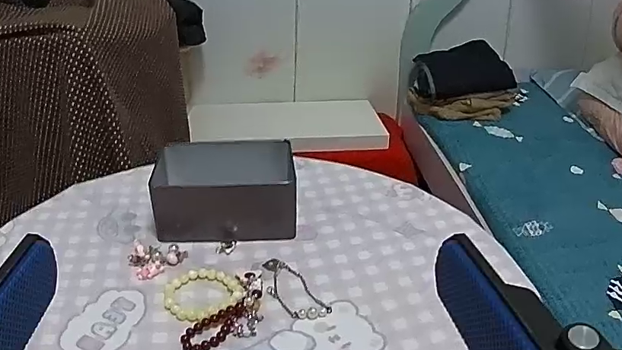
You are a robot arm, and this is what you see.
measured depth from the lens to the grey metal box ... 0.440m.
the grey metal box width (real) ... 0.139m.
